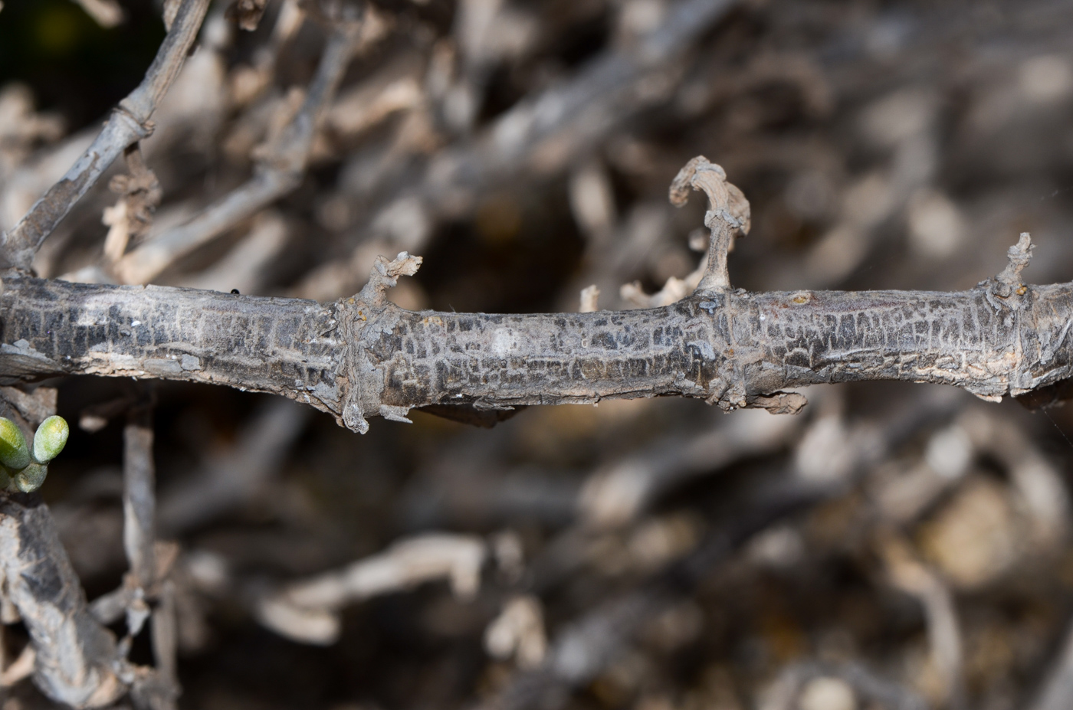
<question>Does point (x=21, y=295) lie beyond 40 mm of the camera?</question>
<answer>yes</answer>
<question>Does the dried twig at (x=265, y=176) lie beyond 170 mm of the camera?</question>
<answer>no</answer>
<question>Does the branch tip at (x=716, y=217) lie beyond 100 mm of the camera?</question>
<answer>no</answer>
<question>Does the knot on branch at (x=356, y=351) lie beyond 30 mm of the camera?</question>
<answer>yes</answer>
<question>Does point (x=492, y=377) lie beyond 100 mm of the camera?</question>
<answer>no</answer>
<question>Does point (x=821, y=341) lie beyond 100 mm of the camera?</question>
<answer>no</answer>
